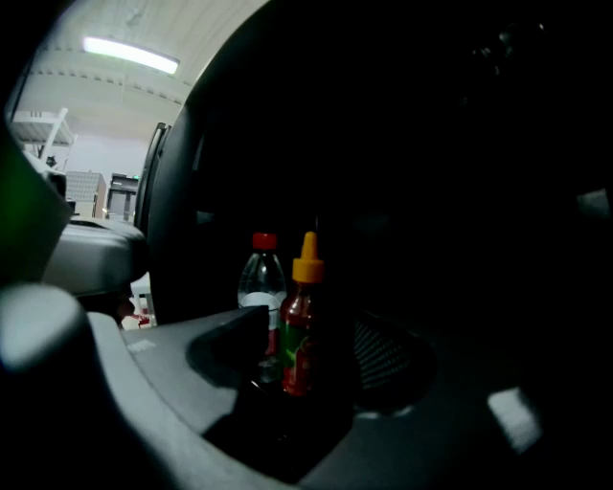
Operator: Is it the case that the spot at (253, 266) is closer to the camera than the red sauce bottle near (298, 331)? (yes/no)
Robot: no
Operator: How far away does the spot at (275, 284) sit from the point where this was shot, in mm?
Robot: approximately 161 millimeters
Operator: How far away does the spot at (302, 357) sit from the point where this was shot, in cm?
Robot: approximately 11.0 centimeters
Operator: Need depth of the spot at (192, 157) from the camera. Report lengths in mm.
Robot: approximately 130 millimeters
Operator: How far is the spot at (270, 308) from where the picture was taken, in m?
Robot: approximately 0.152 meters
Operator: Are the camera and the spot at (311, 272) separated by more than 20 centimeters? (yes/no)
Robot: no
